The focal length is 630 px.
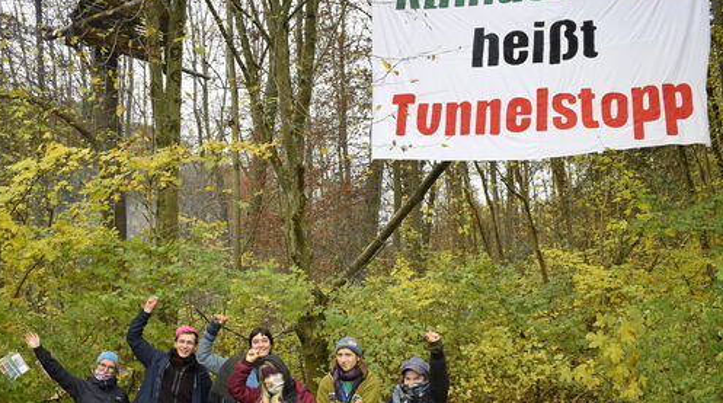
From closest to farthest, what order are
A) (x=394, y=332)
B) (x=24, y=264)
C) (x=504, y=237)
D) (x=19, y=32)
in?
(x=24, y=264) < (x=394, y=332) < (x=19, y=32) < (x=504, y=237)

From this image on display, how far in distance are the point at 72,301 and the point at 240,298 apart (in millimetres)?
1645

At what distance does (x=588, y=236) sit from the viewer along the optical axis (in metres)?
14.1

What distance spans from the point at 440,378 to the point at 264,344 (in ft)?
4.33

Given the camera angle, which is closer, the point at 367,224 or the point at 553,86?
the point at 553,86

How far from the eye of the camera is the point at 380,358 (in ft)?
22.0

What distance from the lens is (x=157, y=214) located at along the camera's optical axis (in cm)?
777

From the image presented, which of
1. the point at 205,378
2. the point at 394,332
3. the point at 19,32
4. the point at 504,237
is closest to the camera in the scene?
the point at 205,378

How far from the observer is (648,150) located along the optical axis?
38.9ft

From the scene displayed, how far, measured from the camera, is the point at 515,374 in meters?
8.02

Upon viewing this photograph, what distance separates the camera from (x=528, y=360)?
25.1ft

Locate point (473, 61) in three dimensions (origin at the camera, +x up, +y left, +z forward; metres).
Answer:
(1.45, -1.16, 6.64)

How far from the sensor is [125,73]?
16236mm

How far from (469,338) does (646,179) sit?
547 centimetres

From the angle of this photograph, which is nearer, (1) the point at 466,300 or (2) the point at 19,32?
(1) the point at 466,300

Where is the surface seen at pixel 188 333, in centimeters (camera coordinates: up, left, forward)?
(-102, 134, 484)

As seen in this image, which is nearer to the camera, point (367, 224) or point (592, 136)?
point (592, 136)

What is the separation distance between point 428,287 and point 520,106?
2.46 metres

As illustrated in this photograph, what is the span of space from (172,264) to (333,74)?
9899mm

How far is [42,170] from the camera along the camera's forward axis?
20.0 ft

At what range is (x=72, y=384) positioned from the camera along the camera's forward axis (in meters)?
4.62

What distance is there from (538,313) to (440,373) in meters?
4.03

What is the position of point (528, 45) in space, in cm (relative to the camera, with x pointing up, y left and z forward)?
(159, -170, 655)
